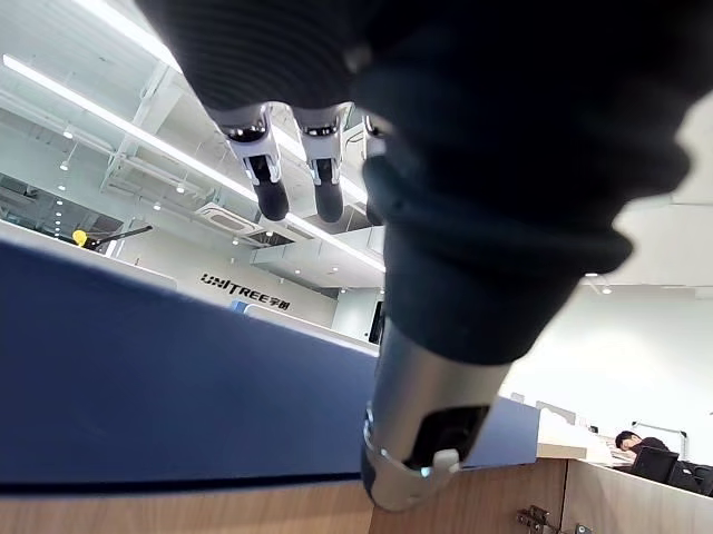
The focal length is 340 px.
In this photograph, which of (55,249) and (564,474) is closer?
(55,249)

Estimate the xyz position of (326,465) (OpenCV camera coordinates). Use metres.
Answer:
(-0.010, 0.048, 0.087)

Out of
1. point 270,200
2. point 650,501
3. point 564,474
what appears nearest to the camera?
point 270,200

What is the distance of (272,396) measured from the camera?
0.247 ft

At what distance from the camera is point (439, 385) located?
61 millimetres

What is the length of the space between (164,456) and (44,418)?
0.02 m

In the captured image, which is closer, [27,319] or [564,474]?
[27,319]

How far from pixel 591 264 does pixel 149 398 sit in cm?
7.4

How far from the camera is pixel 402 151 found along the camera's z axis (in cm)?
4.9

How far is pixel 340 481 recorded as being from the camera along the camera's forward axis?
9.6 cm

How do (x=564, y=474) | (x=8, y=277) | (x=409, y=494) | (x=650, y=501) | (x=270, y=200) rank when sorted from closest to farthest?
(x=8, y=277) → (x=409, y=494) → (x=270, y=200) → (x=650, y=501) → (x=564, y=474)

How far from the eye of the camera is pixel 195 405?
64 millimetres

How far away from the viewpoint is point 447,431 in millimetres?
66

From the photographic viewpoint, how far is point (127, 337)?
0.06m

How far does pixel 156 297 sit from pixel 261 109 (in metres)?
0.05

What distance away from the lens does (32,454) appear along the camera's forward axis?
0.157 feet

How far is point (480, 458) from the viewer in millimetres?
164

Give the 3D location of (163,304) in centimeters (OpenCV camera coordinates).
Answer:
(-3.7, 0.5, 6.1)

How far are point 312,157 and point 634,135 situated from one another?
0.11 metres

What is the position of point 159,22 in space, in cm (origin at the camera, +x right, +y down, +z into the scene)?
(-3.2, -4.0, 5.2)

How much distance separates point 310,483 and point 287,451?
0.052 ft

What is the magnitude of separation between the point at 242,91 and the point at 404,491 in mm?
88

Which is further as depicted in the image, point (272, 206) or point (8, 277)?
point (272, 206)
